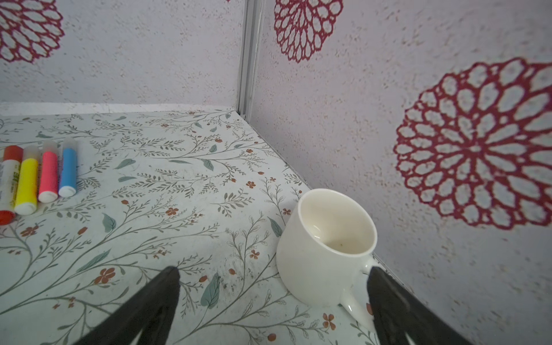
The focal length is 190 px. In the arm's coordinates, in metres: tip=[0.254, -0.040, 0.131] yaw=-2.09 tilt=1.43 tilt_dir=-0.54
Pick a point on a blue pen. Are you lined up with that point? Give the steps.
Blue pen: at (67, 183)
Where the gripper would land if it went straight down: below the image
Error right in the image ≈ -0.251 m
Error up in the image ≈ 0.149 m
Image right, in the arm's axes = (cos(yaw), sin(yaw)) = (cos(-2.09), sin(-2.09)) = (-0.496, -0.868)
Image up, in the arm's axes = (-sin(yaw), cos(yaw)) = (0.868, -0.496)
Move = error right × image right + error up × image up = -0.251 × (-0.496, -0.868) + 0.149 × (0.868, -0.496) = (0.254, 0.144) m
New position = tip + move = (0.254, -0.040) + (0.254, 0.144) = (0.508, 0.104) m
Length of the move = √(0.254² + 0.144²) = 0.292 m
Lined up (within 0.02 m)? 0.292 ≥ 0.02, so no
